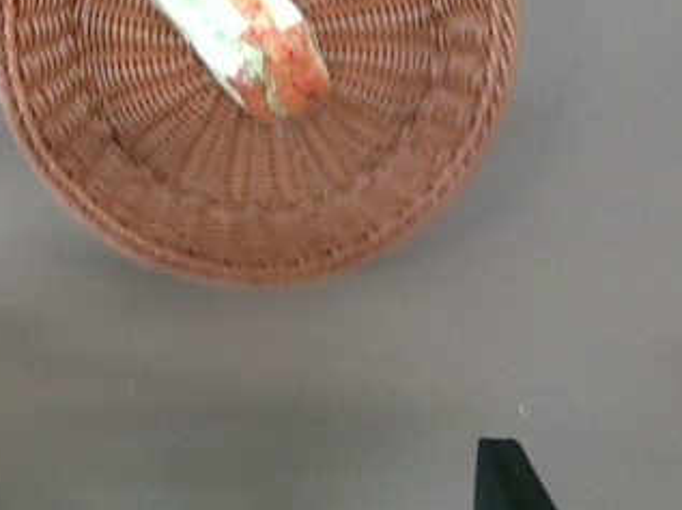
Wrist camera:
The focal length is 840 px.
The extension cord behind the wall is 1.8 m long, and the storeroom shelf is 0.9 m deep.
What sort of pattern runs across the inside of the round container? Woven ribs radiating outward
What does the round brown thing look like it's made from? Wicker or a similar woven material
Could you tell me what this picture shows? A round brown woven basket holding a white, green and orange item sits on a plain grey surface, with a dark gripper tip at the bottom edge.
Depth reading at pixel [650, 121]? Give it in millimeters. roughly 537 mm
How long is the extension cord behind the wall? The extension cord is 1.8 m long.
